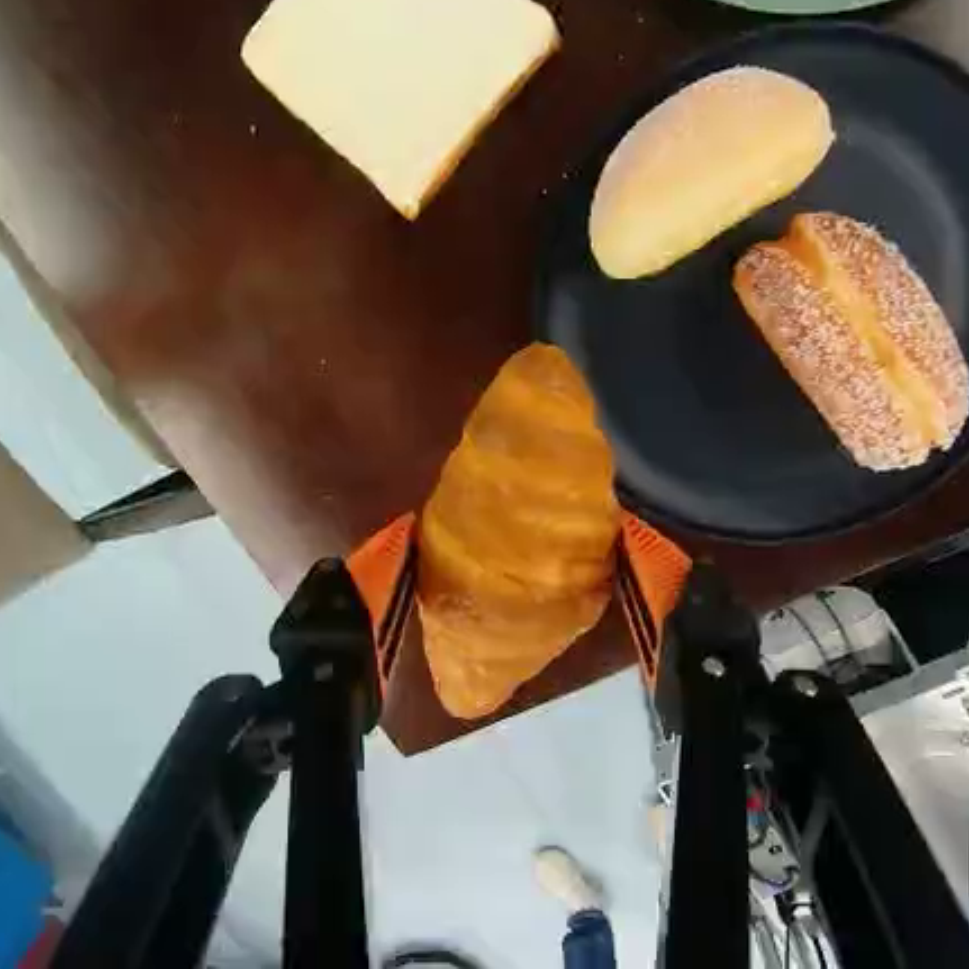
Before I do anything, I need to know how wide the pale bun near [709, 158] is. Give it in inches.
My estimate is 2.3in.
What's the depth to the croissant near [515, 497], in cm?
About 15.8cm from the camera.
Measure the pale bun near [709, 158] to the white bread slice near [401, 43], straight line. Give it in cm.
Best guess: 15.5cm.
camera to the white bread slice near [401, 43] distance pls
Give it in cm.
The depth is 25.2cm.
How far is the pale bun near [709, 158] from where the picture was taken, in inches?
About 8.7in from the camera.
